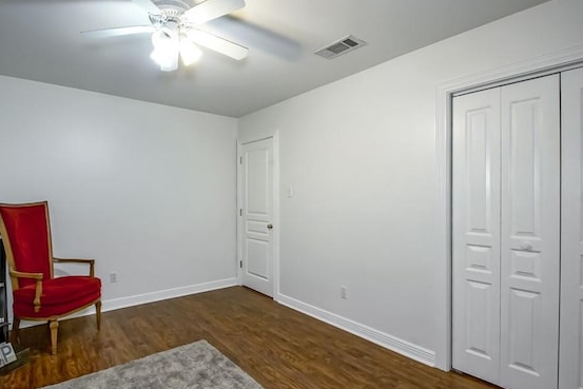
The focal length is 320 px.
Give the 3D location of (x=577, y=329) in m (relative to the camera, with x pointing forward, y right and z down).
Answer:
(2.01, 1.70, 0.80)

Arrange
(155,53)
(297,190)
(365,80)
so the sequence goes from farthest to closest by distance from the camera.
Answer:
(297,190), (365,80), (155,53)

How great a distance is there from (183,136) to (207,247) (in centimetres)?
156

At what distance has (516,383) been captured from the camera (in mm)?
2227

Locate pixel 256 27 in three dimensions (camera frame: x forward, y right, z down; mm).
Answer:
(2257, -249, -1170)

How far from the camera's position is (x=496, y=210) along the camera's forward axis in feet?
7.65

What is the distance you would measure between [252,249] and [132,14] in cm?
321

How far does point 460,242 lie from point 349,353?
4.16 feet

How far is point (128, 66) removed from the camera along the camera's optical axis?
2866 mm

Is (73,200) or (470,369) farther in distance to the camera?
(73,200)

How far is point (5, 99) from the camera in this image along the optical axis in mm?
3038

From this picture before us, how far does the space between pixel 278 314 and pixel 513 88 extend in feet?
9.72

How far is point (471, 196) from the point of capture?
8.03ft

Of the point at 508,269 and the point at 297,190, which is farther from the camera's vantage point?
the point at 297,190

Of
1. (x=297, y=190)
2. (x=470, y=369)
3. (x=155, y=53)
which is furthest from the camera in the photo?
(x=297, y=190)

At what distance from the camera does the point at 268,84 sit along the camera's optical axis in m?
3.41

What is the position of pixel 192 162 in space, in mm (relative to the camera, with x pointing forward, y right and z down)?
(4351, -1368, -434)

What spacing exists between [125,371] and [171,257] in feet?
6.28

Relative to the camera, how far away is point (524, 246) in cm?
222

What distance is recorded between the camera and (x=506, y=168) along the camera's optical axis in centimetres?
228

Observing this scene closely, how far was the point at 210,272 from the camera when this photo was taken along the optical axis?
14.7 feet

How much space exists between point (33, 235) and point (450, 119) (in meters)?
3.83

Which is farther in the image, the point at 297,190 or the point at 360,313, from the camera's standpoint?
the point at 297,190
